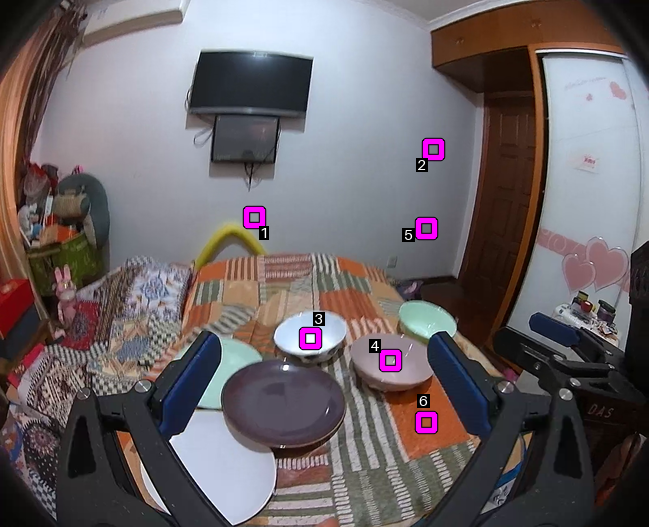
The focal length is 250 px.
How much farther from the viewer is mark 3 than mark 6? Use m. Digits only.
0.22

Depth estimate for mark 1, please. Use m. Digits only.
1.54

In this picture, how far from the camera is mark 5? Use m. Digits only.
2.06

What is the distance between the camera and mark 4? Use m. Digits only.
0.44

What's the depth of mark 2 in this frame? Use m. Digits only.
1.81

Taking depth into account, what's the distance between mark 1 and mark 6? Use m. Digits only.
1.47

